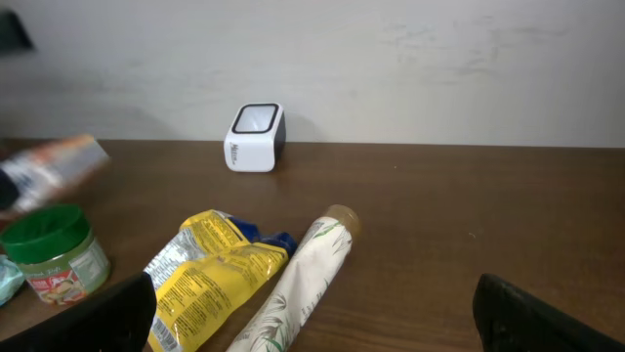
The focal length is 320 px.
Looking at the green lid at (51, 231) and the white tube at (268, 335), the one closer to the robot's fingers is the white tube.
